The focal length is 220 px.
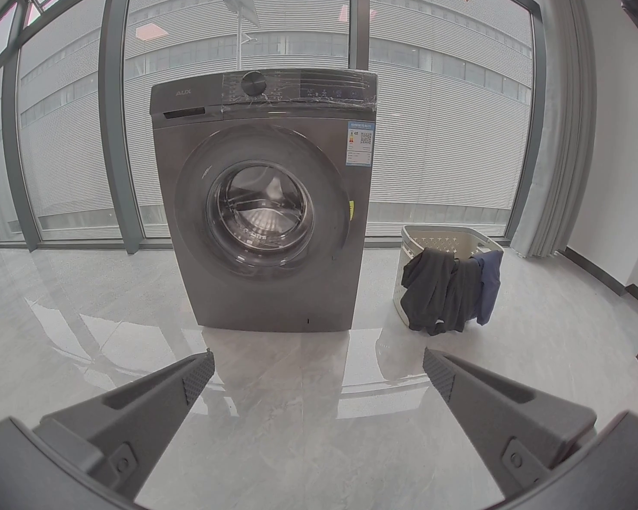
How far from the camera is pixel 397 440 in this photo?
0.483 meters

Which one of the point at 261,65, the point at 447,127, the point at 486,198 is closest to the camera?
the point at 261,65

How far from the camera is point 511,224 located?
5.095ft

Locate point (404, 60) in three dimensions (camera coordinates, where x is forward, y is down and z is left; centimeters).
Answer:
(99.5, -113.8, -51.5)

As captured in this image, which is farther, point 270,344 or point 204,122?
point 270,344

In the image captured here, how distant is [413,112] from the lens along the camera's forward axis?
1.153 meters

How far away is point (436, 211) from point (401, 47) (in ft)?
3.627

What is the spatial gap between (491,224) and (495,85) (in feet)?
3.565

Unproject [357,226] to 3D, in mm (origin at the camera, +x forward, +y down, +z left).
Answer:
(623, -80, -109)

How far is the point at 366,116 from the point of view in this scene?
481 mm

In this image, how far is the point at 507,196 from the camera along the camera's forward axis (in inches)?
57.94

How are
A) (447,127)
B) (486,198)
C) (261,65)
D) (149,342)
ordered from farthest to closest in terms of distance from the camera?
(486,198) > (447,127) > (261,65) > (149,342)

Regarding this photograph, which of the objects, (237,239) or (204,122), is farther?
(237,239)

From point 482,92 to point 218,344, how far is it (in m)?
2.082

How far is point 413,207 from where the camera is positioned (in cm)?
145.6

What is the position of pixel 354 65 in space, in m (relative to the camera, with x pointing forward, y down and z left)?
(0.903, -0.950, -0.184)

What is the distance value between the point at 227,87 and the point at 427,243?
0.928m

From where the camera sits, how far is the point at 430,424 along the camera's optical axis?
1.676 feet

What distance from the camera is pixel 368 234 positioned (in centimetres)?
152.6

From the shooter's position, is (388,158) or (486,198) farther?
(486,198)

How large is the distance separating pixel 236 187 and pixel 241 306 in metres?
0.405

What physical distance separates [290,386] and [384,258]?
3.147 ft

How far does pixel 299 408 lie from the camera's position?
0.570 metres
